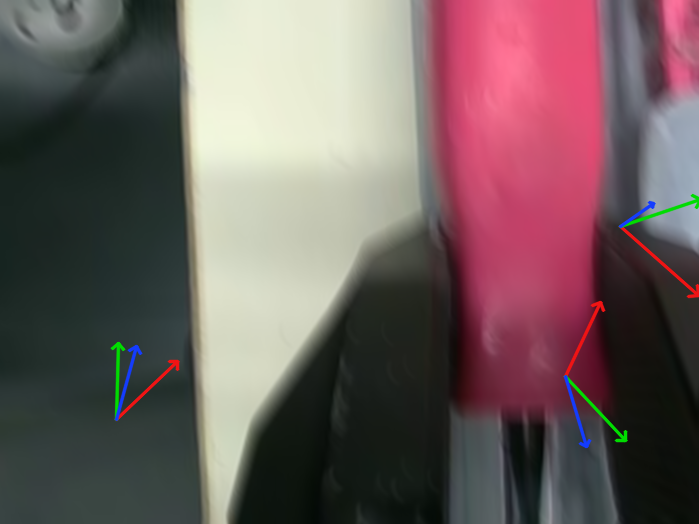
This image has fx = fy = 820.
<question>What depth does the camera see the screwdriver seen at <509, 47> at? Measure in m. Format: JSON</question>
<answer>{"value_m": 0.087}</answer>
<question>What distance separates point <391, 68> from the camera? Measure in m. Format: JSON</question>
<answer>{"value_m": 0.129}</answer>
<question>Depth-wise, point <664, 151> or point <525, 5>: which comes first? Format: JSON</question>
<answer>{"value": "point <525, 5>"}</answer>
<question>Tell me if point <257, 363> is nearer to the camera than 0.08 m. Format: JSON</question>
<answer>{"value": false}</answer>
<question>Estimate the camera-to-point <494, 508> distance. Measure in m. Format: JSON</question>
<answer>{"value_m": 0.112}</answer>
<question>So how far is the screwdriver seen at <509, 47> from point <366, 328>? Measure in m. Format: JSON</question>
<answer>{"value_m": 0.036}</answer>
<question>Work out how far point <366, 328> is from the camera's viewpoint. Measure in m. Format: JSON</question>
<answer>{"value_m": 0.073}</answer>
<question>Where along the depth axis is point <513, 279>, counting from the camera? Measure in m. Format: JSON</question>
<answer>{"value_m": 0.087}</answer>
